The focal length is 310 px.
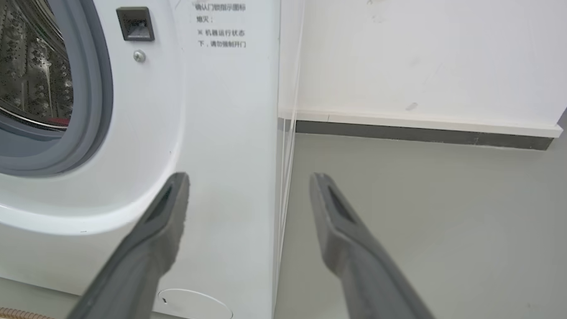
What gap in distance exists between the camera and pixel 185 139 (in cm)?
23.5

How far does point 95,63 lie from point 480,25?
776 mm

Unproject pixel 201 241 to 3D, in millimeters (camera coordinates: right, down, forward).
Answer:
(-89, 89, 325)

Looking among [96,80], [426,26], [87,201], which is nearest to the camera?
[96,80]

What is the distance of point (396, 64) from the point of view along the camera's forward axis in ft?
2.570

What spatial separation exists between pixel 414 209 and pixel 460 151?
0.906ft

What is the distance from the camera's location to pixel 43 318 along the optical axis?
1.129 feet

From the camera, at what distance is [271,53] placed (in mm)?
186

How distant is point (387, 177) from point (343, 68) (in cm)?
29.4

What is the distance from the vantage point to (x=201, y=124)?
22.3 centimetres

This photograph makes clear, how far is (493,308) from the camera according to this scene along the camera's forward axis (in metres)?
0.551

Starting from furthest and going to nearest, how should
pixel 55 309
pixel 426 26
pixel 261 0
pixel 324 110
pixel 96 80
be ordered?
pixel 324 110 → pixel 426 26 → pixel 55 309 → pixel 96 80 → pixel 261 0

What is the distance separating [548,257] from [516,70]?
41.2 centimetres

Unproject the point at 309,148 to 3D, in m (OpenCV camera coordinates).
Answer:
(0.071, -0.031, 0.882)

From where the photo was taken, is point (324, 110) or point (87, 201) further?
point (324, 110)

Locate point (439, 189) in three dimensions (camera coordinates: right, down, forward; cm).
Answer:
(36.3, 7.0, 77.2)

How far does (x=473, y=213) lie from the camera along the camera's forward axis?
717 mm

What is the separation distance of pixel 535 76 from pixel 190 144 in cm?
85.8

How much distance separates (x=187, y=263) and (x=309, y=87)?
613mm

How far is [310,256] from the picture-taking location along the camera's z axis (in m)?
0.614

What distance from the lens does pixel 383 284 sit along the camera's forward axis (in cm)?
7.3

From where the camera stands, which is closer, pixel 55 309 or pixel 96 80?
pixel 96 80

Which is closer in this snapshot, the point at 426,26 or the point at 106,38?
the point at 106,38
